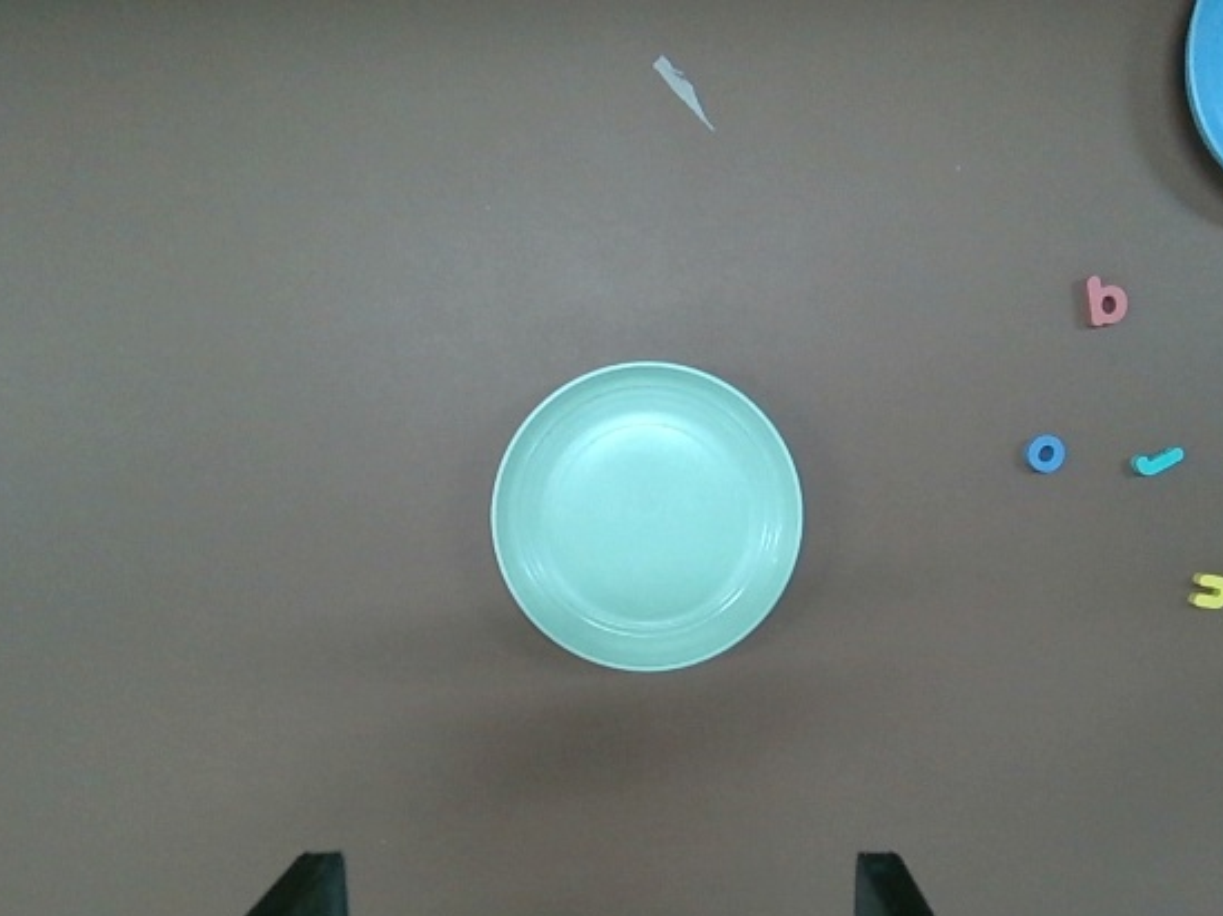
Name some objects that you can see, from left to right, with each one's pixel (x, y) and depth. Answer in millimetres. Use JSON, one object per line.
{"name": "mint green plate", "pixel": [644, 515], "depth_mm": 568}
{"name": "blue letter o", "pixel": [1045, 453], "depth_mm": 578}
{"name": "pink letter b", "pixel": [1106, 301], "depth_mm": 566}

